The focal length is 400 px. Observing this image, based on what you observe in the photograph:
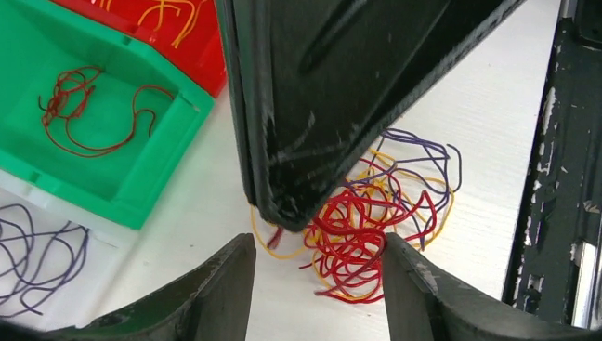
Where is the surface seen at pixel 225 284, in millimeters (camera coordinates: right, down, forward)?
(-19, 29, 100)

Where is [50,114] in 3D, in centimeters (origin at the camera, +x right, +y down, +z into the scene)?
(-22.0, -4.9, 36.6)

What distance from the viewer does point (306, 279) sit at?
12.52 inches

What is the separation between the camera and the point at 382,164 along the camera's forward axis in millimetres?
340

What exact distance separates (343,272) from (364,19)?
9.63 inches

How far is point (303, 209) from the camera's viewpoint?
91 mm

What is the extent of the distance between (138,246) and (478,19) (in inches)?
12.51

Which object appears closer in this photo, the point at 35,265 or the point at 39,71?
the point at 35,265

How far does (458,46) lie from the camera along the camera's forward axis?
0.080m

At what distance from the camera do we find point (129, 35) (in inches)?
11.71

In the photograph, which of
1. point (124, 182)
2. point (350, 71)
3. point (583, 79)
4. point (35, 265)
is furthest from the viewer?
point (583, 79)

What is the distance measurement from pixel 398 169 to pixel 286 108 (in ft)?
0.899

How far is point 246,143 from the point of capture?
0.086 meters

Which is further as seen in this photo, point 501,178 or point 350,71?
point 501,178

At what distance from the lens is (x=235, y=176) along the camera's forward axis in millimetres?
345

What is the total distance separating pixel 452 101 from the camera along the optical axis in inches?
14.01

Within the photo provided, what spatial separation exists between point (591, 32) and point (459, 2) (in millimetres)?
379

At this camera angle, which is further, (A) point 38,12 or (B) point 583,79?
(B) point 583,79

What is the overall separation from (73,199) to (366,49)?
25.8cm

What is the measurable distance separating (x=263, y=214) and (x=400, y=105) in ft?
0.125

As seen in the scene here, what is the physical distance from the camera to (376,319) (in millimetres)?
306

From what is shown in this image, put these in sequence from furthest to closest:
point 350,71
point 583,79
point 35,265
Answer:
point 583,79 → point 35,265 → point 350,71

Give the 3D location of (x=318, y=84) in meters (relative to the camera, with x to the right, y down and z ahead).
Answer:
(0.003, -0.017, 0.079)
